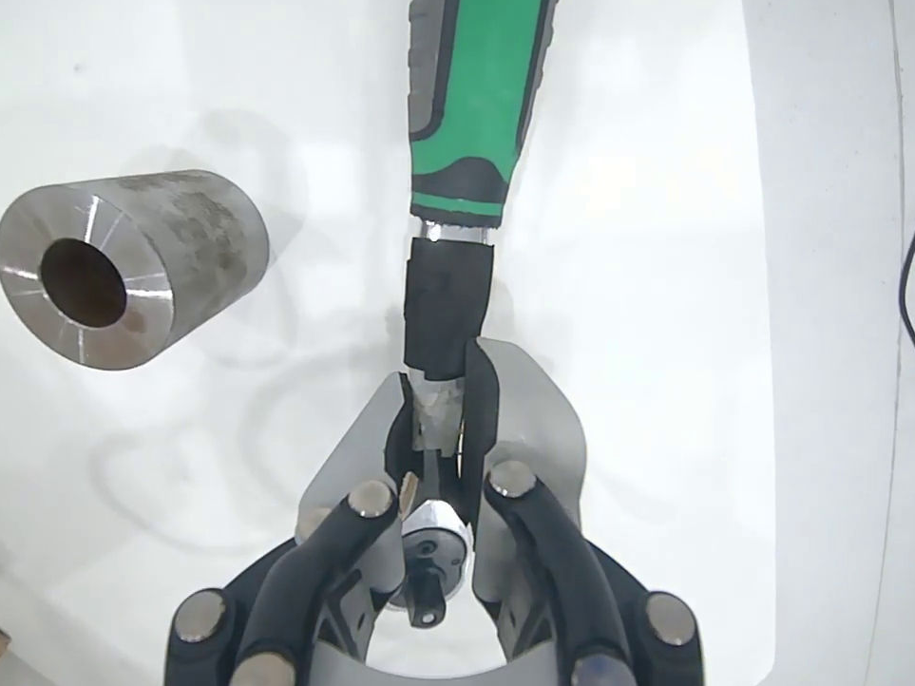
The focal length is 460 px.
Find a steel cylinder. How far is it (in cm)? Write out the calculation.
Pixel: (130, 267)
Edges: (123, 177), (144, 363)
Apparent size = sqrt((144 - 123)^2 + (363 - 177)^2) = 187 px
Actual size: about 3.9 cm
Distance = focal length * actual size / apparent size = 460 * 3.9 / 187 = 9.6 cm
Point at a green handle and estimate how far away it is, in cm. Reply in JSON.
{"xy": [486, 43], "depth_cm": 8.4}
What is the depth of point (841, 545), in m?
1.02
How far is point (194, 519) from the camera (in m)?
0.19
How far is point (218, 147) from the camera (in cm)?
12.3
